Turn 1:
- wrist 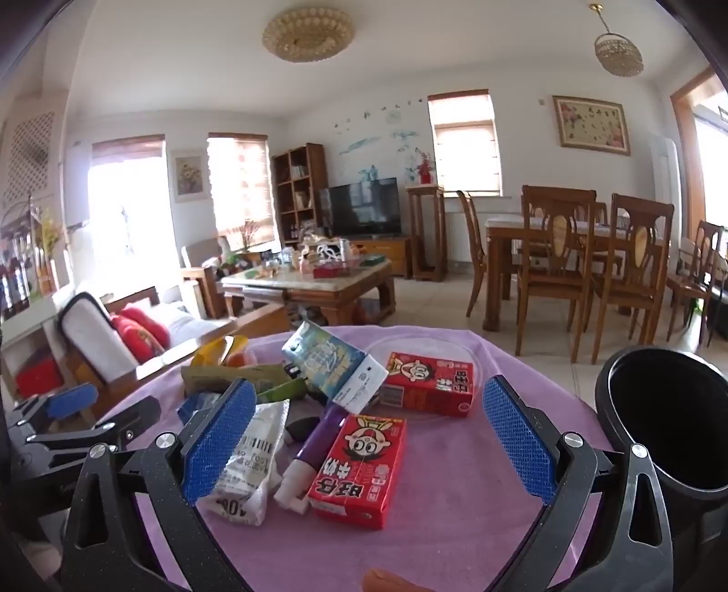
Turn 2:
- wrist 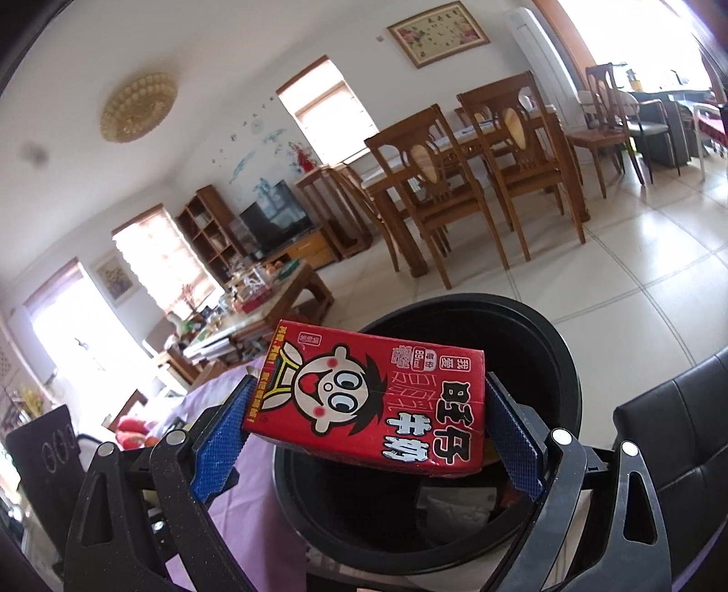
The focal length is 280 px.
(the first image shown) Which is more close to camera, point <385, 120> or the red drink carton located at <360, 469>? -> That would be the red drink carton located at <360, 469>.
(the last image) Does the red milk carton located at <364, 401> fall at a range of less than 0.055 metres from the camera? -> no
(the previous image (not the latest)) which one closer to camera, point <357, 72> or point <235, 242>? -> It looks like point <357, 72> is nearer.
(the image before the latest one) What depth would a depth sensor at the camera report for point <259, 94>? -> Close to 2.95 metres.
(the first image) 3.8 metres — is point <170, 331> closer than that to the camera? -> yes
